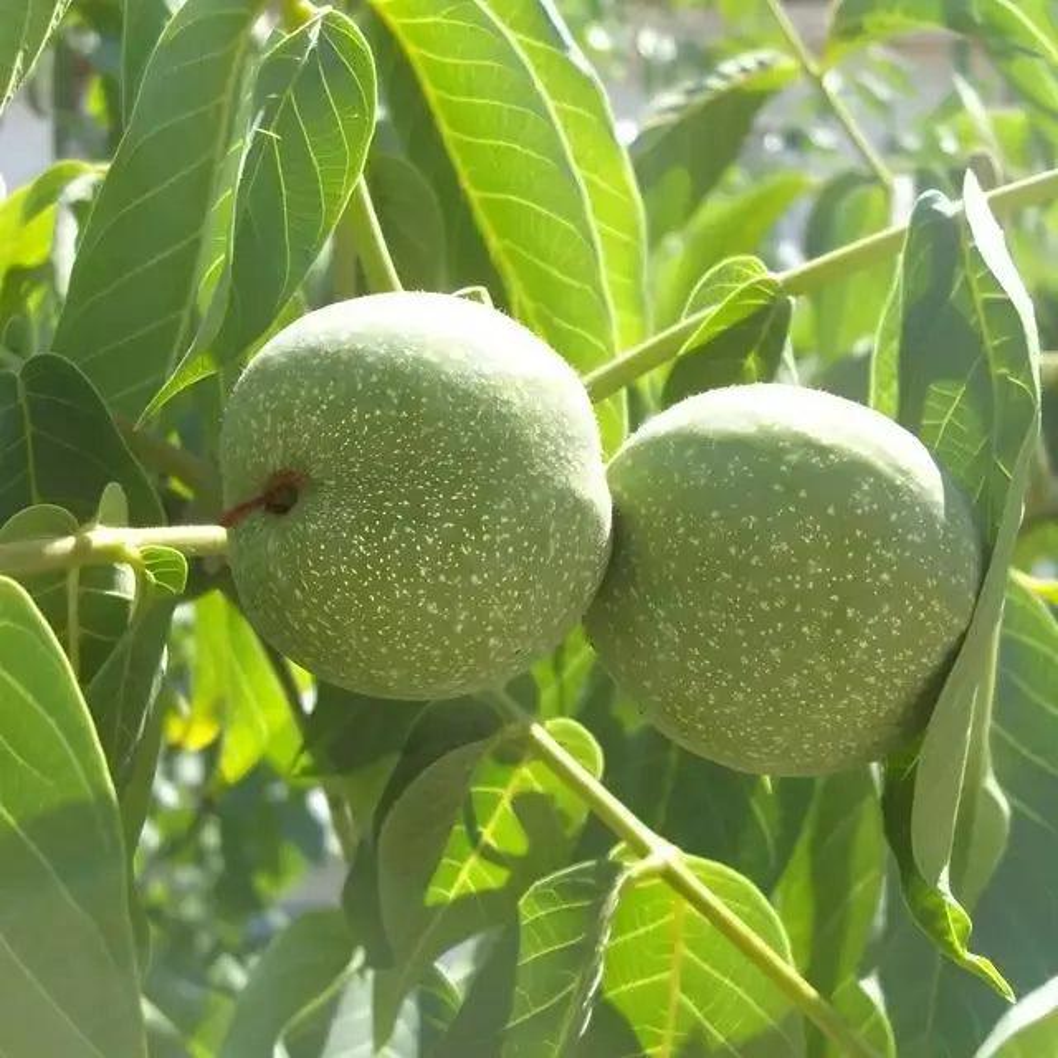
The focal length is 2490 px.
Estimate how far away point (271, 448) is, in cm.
29.2
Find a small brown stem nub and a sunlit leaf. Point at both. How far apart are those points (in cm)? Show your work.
Small brown stem nub: pixel (268, 498), depth ≈ 29.3 cm
Sunlit leaf: pixel (971, 448), depth ≈ 31.5 cm
Gap across the image ≈ 8.7 cm
Depth gap = 31.5 - 29.3 = 2.2 cm
Distance = √(gap across the image² + depth gap²) = √(8.7² + 2.2²) = 9.0 cm
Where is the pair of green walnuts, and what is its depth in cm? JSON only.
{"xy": [539, 538], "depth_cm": 28.9}
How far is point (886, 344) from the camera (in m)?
0.330
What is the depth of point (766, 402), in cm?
30.4
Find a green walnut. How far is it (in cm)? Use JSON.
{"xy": [414, 495], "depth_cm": 28.7}
